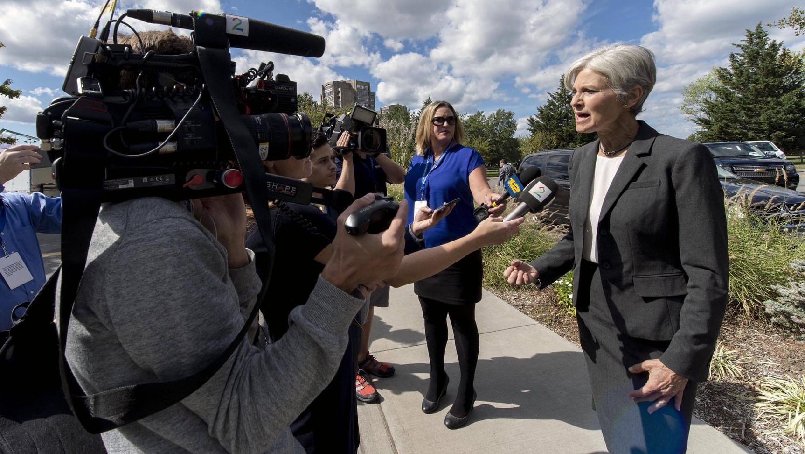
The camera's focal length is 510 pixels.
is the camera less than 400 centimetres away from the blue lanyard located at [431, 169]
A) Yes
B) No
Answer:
A
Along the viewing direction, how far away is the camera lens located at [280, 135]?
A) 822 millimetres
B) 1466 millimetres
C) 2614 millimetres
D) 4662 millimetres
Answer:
A
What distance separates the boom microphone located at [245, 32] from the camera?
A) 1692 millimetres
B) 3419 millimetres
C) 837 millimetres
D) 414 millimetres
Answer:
C
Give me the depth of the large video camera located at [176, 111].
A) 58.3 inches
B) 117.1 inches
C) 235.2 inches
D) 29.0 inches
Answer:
D
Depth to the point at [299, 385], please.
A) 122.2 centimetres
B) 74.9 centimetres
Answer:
B
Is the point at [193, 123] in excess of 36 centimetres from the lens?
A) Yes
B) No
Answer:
A
